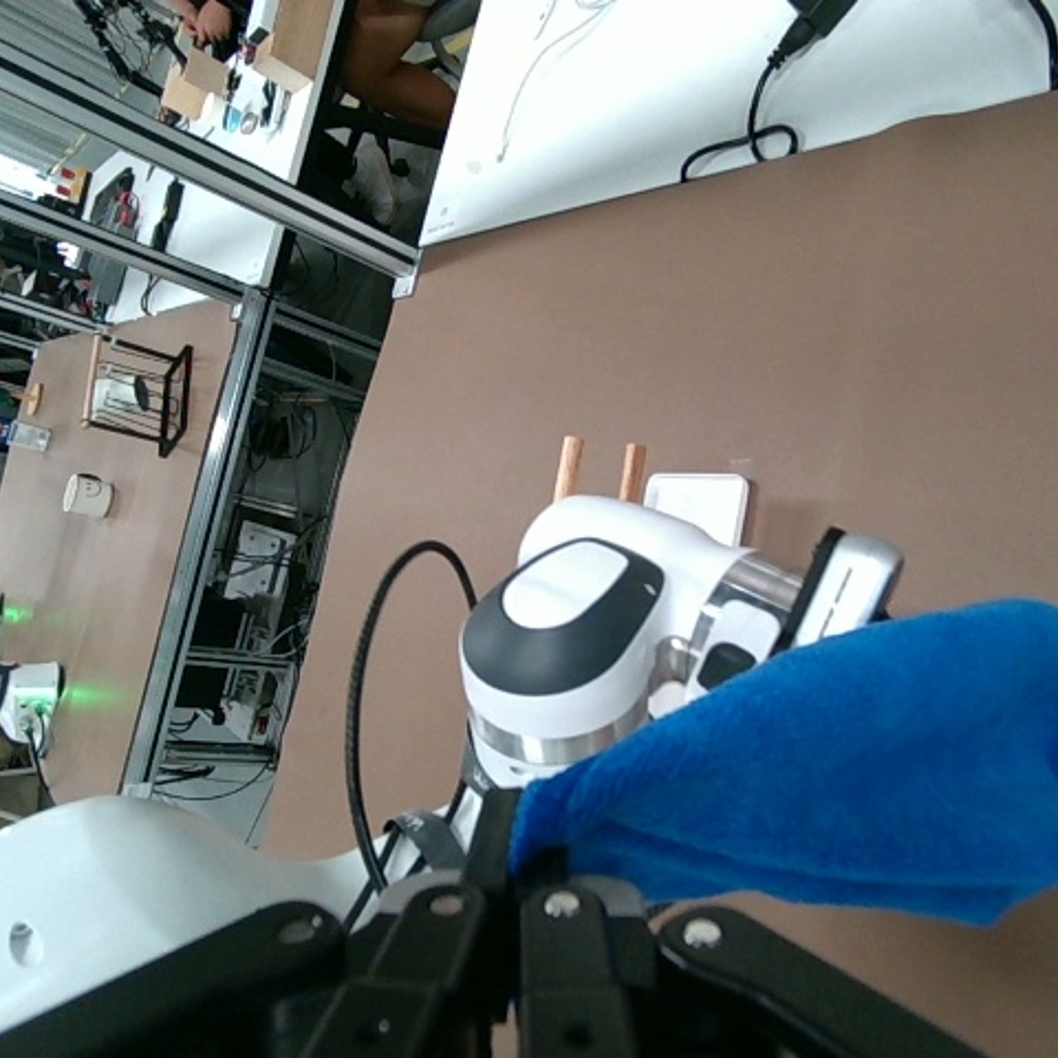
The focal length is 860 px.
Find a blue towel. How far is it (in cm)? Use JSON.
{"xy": [887, 765], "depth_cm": 19.5}
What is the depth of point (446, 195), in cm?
115.9
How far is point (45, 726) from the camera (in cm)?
202.1
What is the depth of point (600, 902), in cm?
12.0
